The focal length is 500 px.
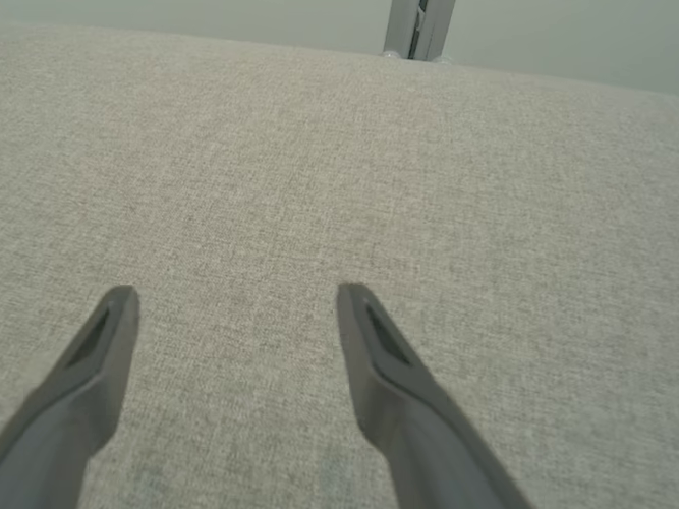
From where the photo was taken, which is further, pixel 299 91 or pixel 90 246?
pixel 299 91

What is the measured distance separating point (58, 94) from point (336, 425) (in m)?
0.241

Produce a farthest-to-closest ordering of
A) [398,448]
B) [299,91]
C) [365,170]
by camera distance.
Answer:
[299,91] → [365,170] → [398,448]

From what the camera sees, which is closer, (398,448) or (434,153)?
(398,448)

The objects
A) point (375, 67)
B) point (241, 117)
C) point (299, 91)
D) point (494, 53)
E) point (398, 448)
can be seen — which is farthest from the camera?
point (494, 53)

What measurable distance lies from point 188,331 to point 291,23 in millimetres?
655

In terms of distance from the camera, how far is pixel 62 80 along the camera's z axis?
10.80 inches

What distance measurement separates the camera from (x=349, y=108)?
0.278 meters

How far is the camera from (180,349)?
150 mm

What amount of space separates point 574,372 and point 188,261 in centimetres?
12.7

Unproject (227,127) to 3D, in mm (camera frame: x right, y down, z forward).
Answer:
(-55, -64, 247)

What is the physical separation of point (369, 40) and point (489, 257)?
59.3 centimetres

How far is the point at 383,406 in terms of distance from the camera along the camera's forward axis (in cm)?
8.6

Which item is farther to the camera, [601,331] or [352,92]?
[352,92]

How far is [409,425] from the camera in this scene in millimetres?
79

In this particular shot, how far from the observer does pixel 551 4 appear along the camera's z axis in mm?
662

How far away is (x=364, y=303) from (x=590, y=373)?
9.8cm

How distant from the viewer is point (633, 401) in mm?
164

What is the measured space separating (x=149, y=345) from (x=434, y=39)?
2.180 ft

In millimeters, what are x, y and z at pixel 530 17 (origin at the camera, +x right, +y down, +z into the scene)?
(228, -288, 676)

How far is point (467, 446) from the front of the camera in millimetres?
75

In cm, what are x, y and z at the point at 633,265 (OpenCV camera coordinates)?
(10.4, 0.4, 20.8)

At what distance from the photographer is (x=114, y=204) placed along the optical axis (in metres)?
0.193
